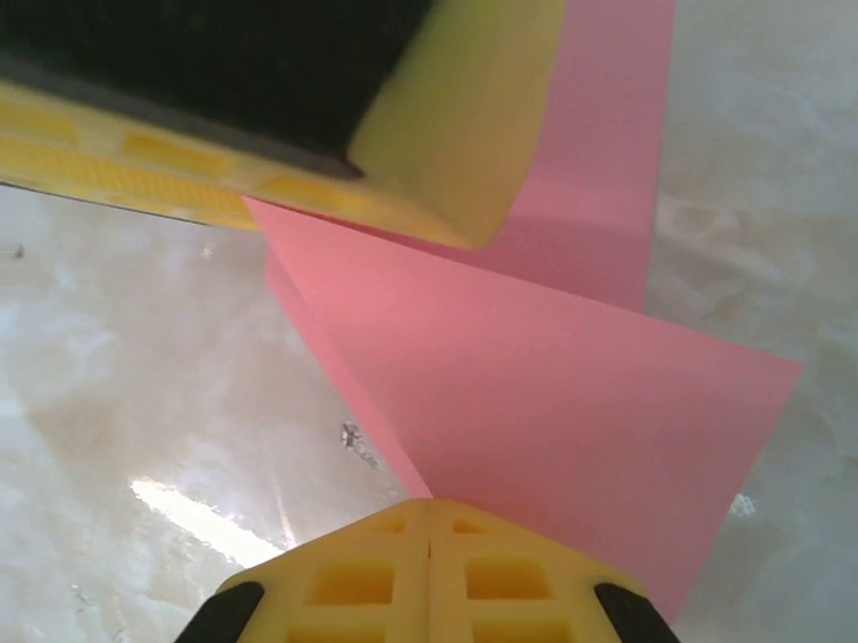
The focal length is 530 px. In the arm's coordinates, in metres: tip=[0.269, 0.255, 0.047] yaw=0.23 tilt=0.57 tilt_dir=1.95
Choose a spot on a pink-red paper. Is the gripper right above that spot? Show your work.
Pink-red paper: at (609, 427)
Spot straight below the gripper: (446, 483)
Gap right in the picture ≈ 0.040 m
Gap up in the picture ≈ 0.014 m
Picture right, in the arm's axes = (cos(yaw), sin(yaw)) = (cos(0.23), sin(0.23)) = (0.974, 0.228)
Picture up, in the arm's axes = (-sin(yaw), cos(yaw)) = (-0.228, 0.974)
Move = gap right · picture right + gap up · picture up = 0.040 · (0.974, 0.228) + 0.014 · (-0.228, 0.974) = (0.036, 0.023) m
New position = tip + move = (0.269, 0.255) + (0.036, 0.023) = (0.305, 0.278) m
Length of the move = √(0.036² + 0.023²) = 0.043 m
Lined up (within 0.02 m)? 0.043 ≥ 0.02, so no
